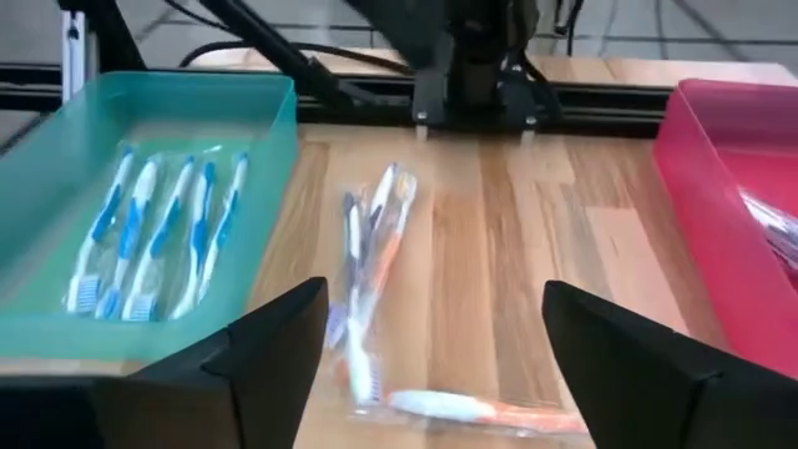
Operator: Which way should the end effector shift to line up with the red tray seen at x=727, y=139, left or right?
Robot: For the red tray, it's right.
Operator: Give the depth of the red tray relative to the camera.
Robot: The depth is 392 millimeters.
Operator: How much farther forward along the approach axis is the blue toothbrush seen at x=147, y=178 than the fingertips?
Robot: It's 249 millimeters.
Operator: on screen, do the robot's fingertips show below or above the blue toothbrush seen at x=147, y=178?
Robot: The robot's fingertips appear below the blue toothbrush seen at x=147, y=178 in the camera image.
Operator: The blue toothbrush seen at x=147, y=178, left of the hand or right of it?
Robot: That's left.
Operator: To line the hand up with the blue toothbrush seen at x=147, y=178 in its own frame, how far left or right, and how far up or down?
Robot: Move 231 millimeters to the left and 30 millimeters down.
